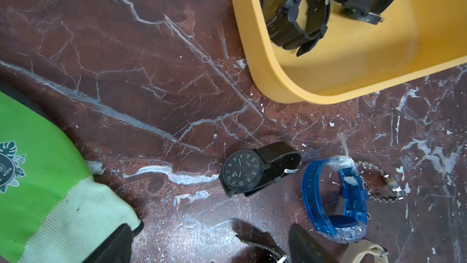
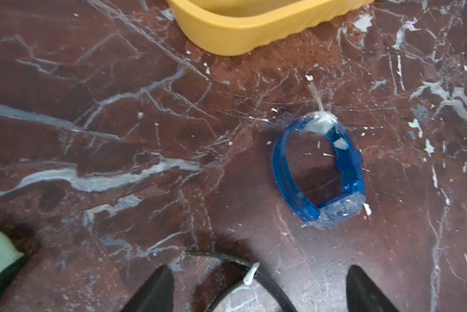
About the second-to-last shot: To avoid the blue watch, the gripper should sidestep left.
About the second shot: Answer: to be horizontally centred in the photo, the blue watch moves left.
